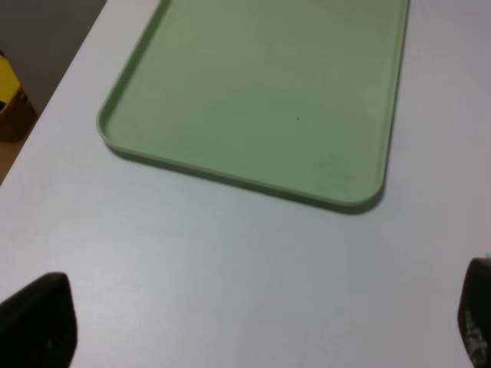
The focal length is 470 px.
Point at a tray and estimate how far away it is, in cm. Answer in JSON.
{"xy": [261, 84], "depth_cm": 47.2}
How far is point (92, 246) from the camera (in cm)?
38.3
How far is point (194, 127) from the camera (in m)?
0.444
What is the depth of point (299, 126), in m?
0.446
